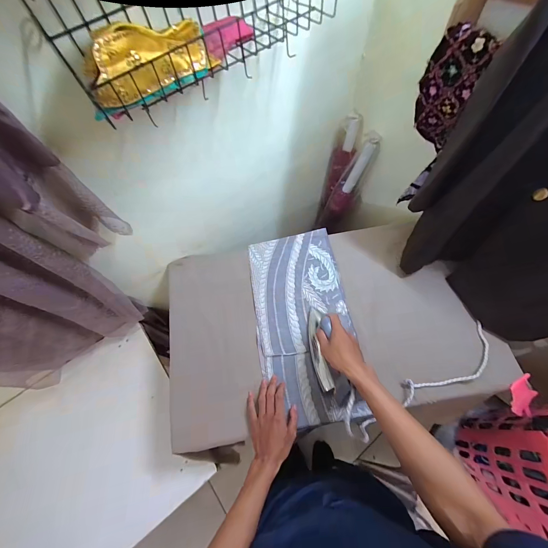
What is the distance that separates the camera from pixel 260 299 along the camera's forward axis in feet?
2.320

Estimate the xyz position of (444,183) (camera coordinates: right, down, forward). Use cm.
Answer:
(33.9, -17.9, 53.4)

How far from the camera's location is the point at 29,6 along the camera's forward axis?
312 millimetres

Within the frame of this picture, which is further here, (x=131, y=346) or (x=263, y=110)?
(x=131, y=346)

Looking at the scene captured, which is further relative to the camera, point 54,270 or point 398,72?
point 398,72

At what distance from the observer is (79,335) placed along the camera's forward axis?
0.719 metres

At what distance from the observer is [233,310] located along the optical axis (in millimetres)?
836

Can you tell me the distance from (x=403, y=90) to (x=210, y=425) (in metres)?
0.976

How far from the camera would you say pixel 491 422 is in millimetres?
724

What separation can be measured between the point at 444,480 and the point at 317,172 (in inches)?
31.74

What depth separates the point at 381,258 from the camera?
2.493 feet

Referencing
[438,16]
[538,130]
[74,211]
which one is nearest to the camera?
[538,130]

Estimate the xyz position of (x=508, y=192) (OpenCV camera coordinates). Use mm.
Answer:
(434, -151, 497)

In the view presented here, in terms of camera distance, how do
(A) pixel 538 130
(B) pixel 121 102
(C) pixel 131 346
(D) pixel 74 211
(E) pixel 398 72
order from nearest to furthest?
(B) pixel 121 102, (A) pixel 538 130, (D) pixel 74 211, (E) pixel 398 72, (C) pixel 131 346

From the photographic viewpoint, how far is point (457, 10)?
43.4 centimetres

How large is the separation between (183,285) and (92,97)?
0.487 m

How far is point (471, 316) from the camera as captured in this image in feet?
2.130

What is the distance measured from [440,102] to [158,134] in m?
0.551

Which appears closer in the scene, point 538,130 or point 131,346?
point 538,130

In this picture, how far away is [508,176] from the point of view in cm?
48.5

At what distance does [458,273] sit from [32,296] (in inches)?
36.33

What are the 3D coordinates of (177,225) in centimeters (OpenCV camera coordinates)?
(-25.6, -12.8, 71.1)

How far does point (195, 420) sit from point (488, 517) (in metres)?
0.566
